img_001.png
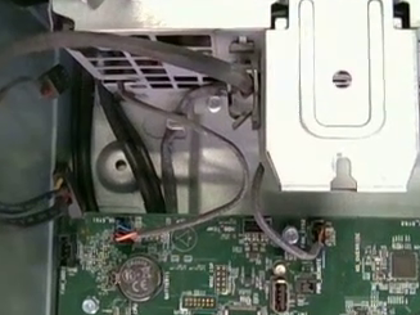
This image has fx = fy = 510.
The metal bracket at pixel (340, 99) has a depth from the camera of 16cm.
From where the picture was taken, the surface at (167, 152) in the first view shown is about 26cm away.
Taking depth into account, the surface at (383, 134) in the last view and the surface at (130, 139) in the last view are 13cm apart.
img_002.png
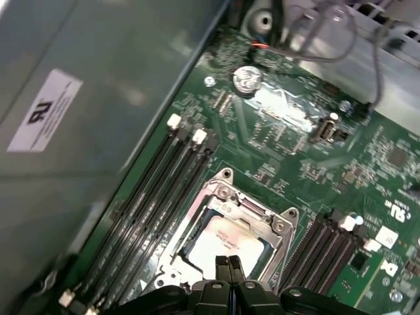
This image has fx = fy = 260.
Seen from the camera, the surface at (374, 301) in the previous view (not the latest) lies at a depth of 24cm.
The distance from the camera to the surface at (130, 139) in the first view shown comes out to 26cm.
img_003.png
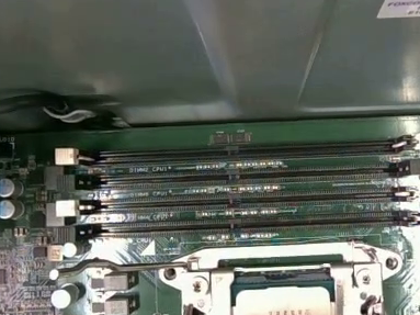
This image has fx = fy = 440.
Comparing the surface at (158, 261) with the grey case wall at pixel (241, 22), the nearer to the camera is the grey case wall at pixel (241, 22).
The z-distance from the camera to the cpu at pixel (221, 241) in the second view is 18cm.
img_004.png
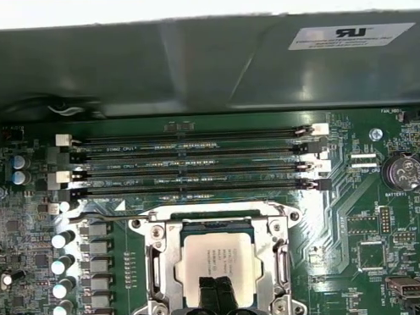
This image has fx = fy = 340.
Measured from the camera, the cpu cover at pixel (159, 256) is 19cm away.
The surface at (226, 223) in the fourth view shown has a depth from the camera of 20cm.
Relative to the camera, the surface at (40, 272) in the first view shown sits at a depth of 22cm.
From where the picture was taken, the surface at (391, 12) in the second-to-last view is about 9cm away.
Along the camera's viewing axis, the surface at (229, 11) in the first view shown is 17cm out.
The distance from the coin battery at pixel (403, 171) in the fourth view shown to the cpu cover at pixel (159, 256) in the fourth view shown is 15cm.
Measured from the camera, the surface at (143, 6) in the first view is 17cm away.
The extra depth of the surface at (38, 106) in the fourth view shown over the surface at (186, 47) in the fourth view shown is 6cm.
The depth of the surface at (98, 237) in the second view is 19cm.
